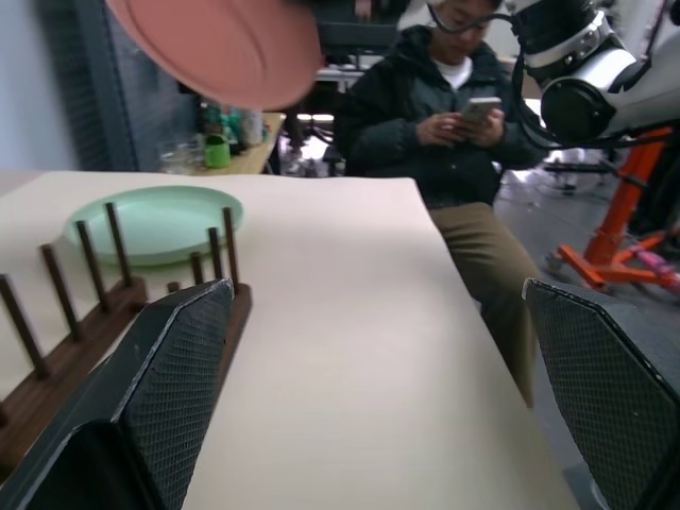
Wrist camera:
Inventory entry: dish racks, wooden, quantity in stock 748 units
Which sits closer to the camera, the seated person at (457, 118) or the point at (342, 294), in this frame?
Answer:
the point at (342, 294)
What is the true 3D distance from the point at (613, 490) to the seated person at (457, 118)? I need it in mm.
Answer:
around 1084 millimeters
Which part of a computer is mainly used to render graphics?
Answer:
The GPU
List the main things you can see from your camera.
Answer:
I can see a green plate, a reddish plate, a brown rack with upright pegs, a pale tabletop, a seated person, a robot arm and an orange stand.
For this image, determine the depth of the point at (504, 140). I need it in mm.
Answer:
around 1087 millimeters
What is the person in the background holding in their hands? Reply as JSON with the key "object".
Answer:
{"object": "phone"}
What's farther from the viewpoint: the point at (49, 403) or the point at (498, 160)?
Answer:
the point at (498, 160)
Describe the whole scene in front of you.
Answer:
My gripper is over a pale table with a dark brown pegged rack and a light green plate on the left, while a reddish plate shows at the top of the view. A person in a dark jacket sits beyond the table looking down. Behind them is a cluttered workspace, with part of a white and black robot arm and an orange stand on the right.
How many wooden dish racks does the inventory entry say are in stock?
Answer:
748 units
